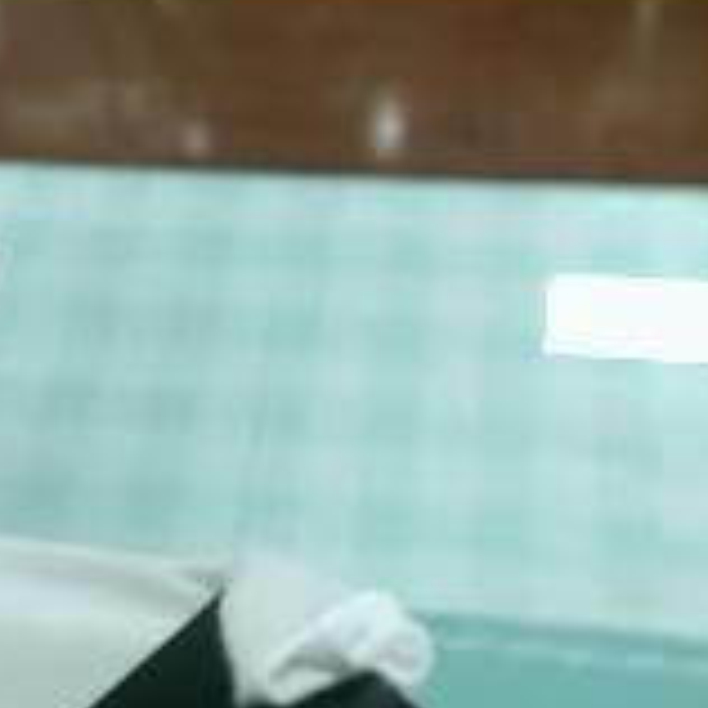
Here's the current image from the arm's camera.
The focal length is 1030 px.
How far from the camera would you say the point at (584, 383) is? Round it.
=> Approximately 29 inches.
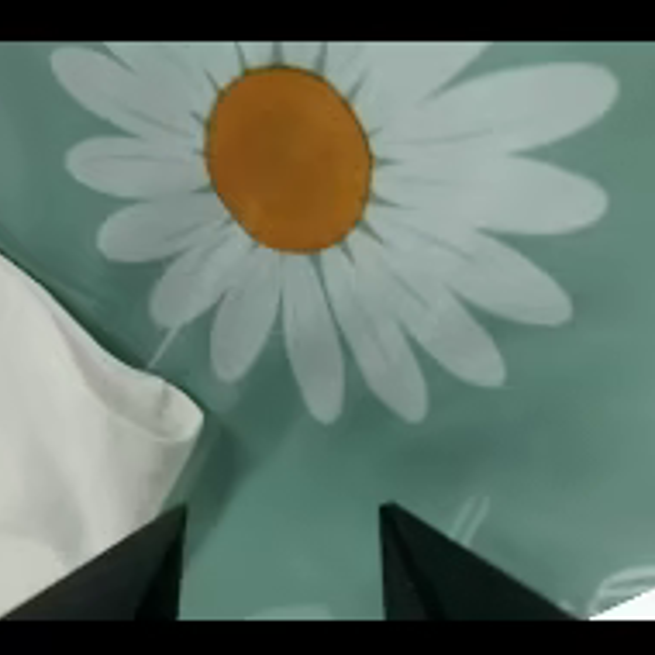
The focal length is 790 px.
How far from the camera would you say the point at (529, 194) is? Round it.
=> Approximately 6 inches.
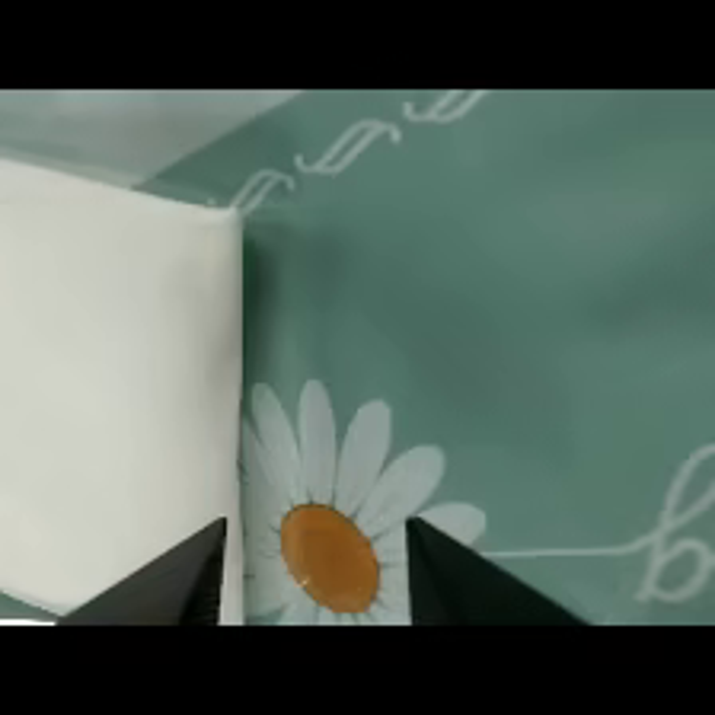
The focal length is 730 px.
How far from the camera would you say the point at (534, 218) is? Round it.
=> Approximately 7 inches.
